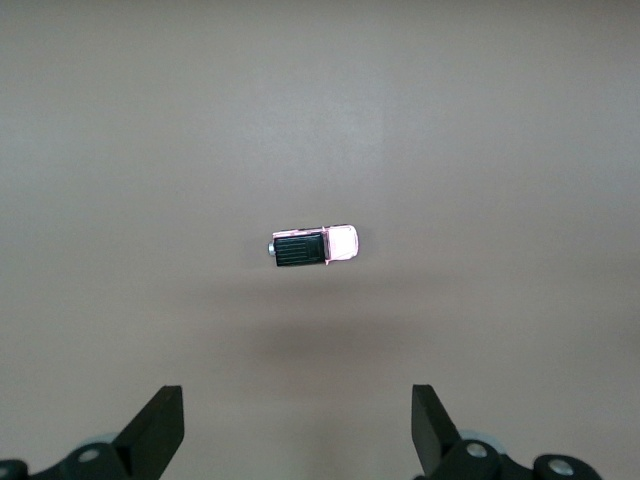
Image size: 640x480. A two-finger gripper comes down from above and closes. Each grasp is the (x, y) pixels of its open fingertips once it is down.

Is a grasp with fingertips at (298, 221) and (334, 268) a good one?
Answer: Yes

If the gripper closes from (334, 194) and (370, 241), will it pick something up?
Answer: No

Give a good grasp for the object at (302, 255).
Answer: [[311, 223], [316, 268]]

